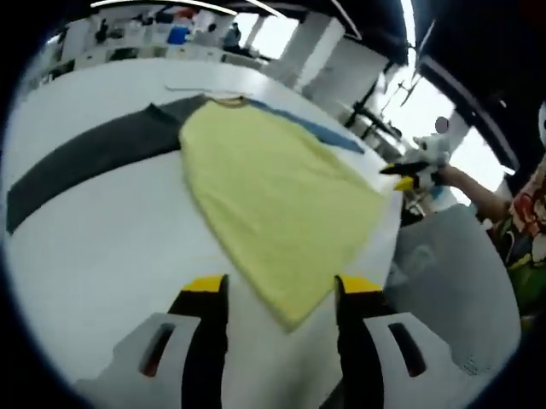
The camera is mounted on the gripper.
### Depth order question: does the spot at (164, 175) come after the yellow garment @ (273, 192) going away from the camera?
no

### Could you check if the spot at (166, 157) is closer to the camera than 41 centimetres?
yes

### Which is further off, the spot at (323, 259) or the spot at (300, 199)?
spot at (300, 199)

### Who's closer to the camera, the spot at (341, 209) or the spot at (276, 221)?
spot at (276, 221)

### Can you estimate how far the spot at (323, 259) is from the yellow garment @ (273, 192)? [cm]
10.3

### camera to the spot at (250, 221) distance pls
[cm]
18.4

